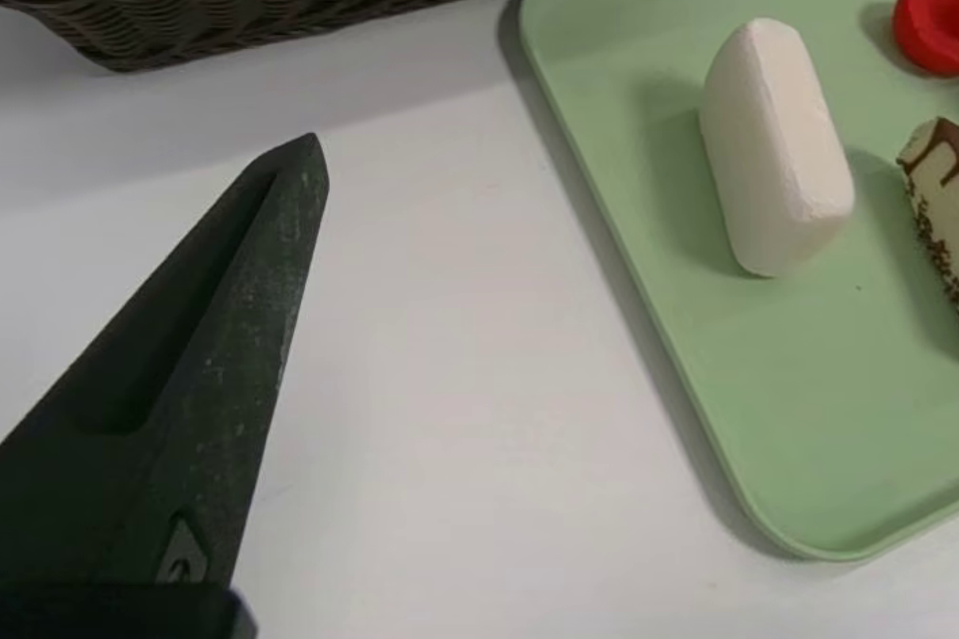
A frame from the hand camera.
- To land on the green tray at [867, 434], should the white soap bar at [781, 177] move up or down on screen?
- down
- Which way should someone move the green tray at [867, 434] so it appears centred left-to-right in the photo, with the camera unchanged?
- left
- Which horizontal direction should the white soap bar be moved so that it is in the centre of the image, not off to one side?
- left
